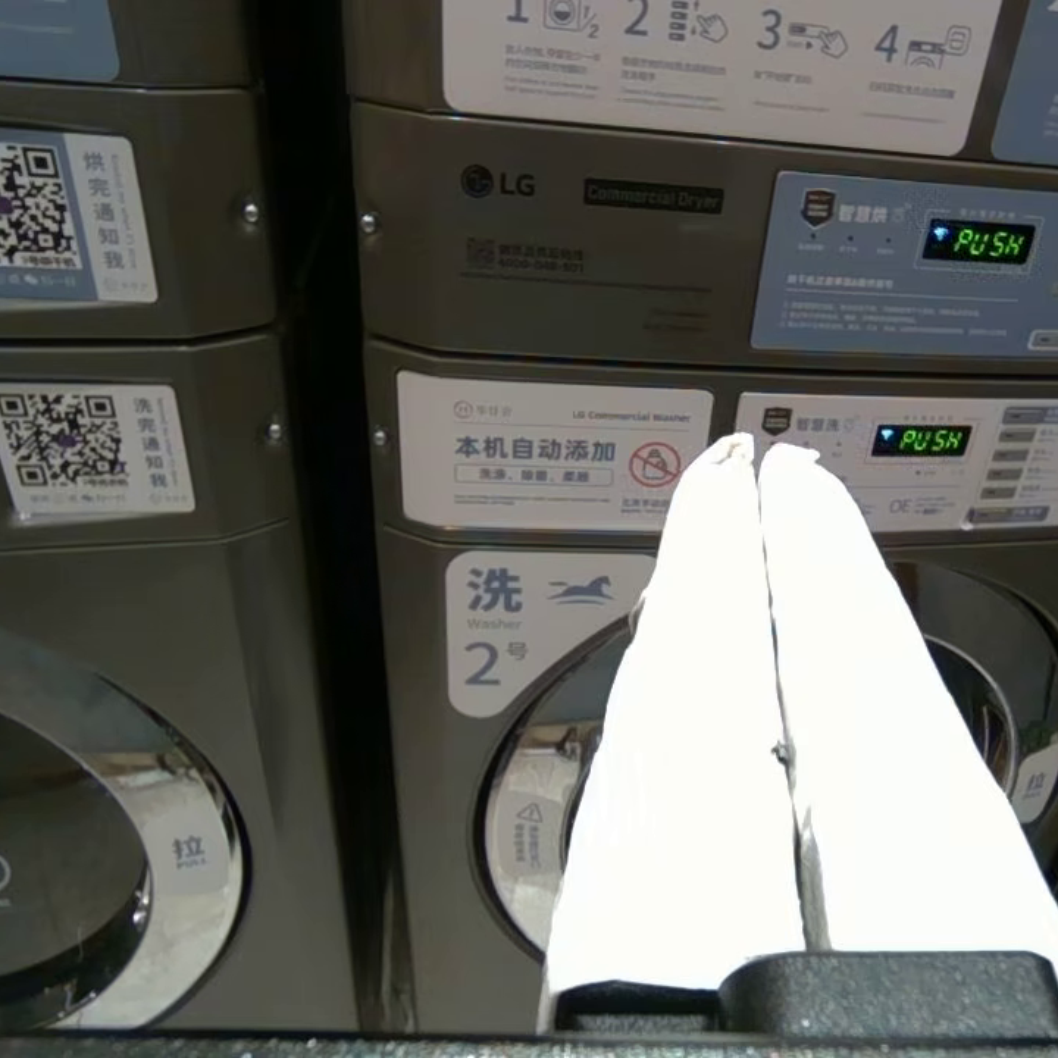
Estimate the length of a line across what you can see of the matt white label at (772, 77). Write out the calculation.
True size ≈ 28.4 cm
Opposite edges: (444, 77), (980, 77)
Size in the image = 980 − 444 = 536 px
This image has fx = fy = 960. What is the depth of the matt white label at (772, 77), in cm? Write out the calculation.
Distance from the camera = focal length × true size ÷ size in the image = 960 × 28.4 ÷ 536 = 50.9 cm
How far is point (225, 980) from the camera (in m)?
0.85
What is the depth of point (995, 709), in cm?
83.6
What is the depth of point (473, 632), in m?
0.68
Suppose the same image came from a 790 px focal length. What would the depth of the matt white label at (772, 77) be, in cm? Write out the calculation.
Distance from the camera = focal length × true size ÷ size in the image = 790 × 28.4 ÷ 536 = 41.9 cm
